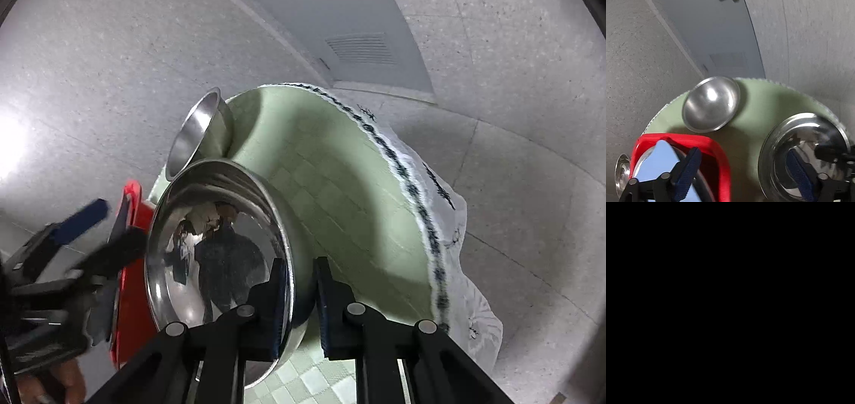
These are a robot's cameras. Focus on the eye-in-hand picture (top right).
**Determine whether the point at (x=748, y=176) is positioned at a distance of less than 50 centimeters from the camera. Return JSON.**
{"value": true}

